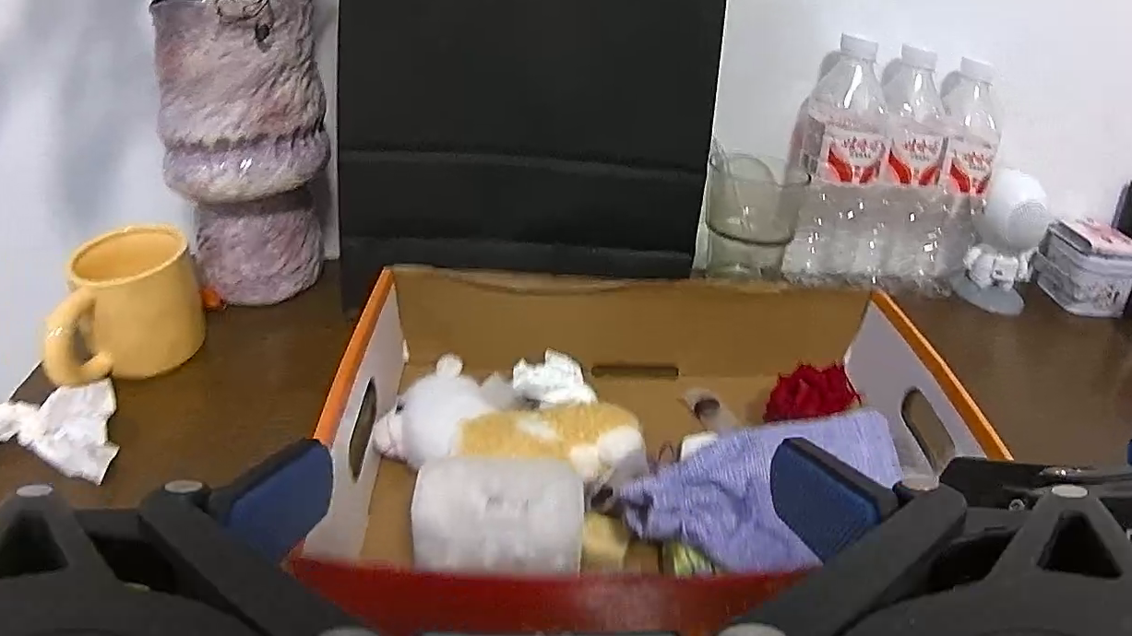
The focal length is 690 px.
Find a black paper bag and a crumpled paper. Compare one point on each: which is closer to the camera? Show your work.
Black paper bag: at (529, 72), depth ≈ 44.2 cm
Crumpled paper: at (551, 377), depth ≈ 38.8 cm
Compare the depths: 38.8 < 44.2
Closer to the camera: crumpled paper
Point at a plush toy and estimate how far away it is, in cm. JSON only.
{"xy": [518, 431], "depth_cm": 31.8}
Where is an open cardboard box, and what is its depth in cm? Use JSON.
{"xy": [938, 377], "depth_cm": 35.9}
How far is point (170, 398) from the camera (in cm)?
40.5
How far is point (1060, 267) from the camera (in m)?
0.601
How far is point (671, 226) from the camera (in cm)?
48.4
